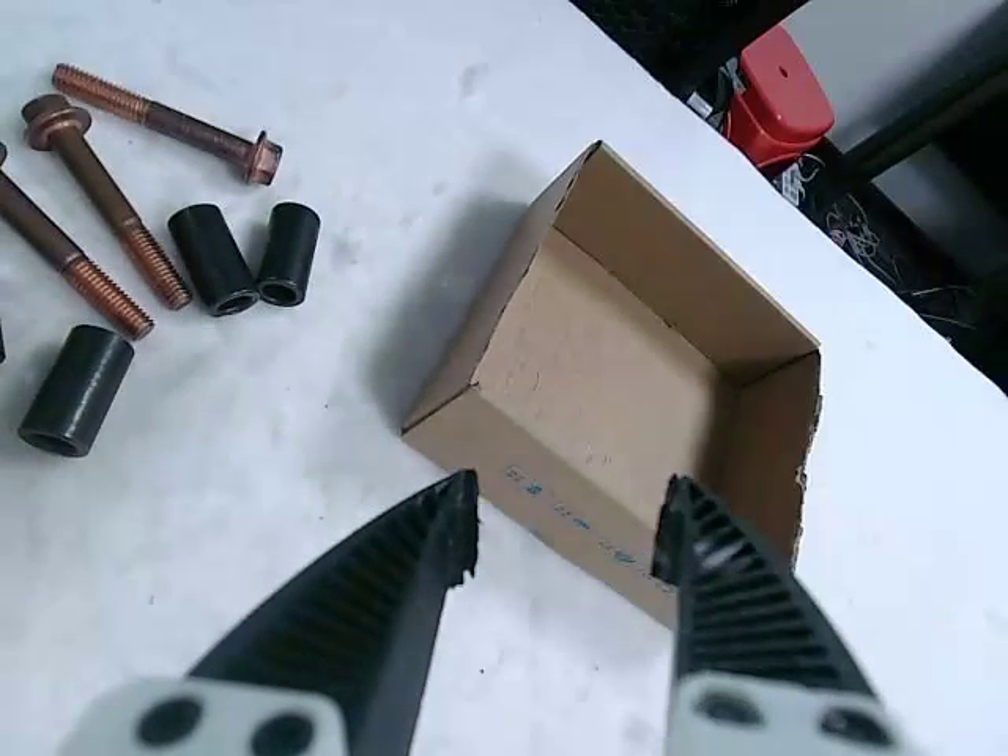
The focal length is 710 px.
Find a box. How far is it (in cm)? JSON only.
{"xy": [615, 363], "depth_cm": 30.8}
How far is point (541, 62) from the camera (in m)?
0.375
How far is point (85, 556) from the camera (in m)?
0.186
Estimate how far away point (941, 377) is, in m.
0.474
